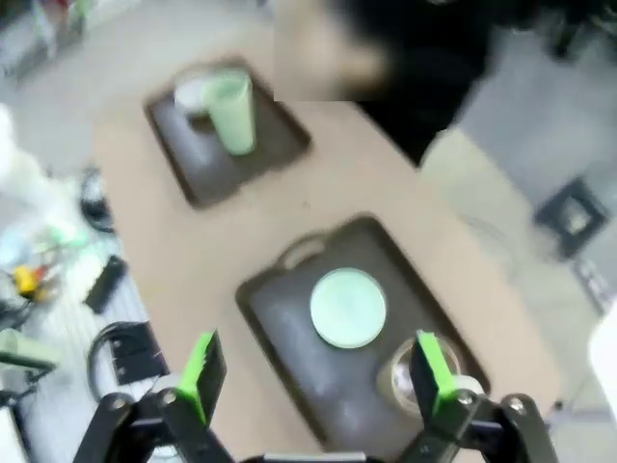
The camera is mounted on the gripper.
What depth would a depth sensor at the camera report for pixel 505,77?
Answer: Its depth is about 6.0 ft.
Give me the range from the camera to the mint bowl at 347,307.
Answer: The mint bowl at 347,307 sits about 1.7 ft away.
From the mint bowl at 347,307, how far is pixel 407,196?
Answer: Roughly 0.9 ft in a straight line.
